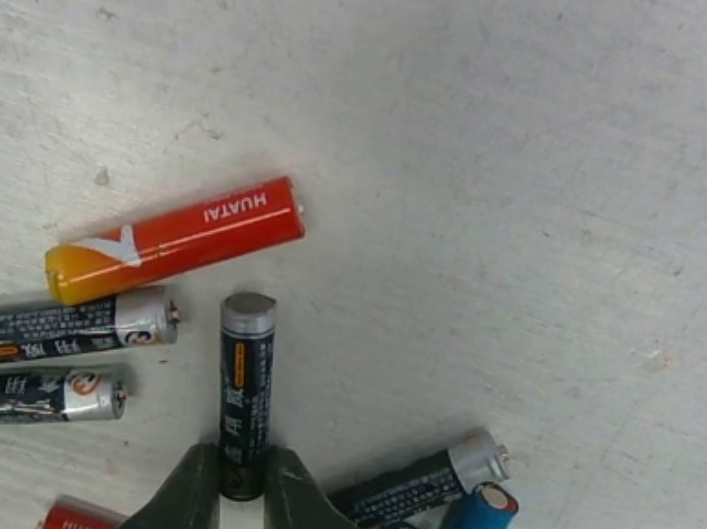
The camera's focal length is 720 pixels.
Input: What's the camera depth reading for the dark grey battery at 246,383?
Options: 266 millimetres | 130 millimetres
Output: 130 millimetres
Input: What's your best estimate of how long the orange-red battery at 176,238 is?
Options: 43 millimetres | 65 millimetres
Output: 43 millimetres
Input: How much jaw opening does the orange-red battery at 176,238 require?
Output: 10 millimetres.
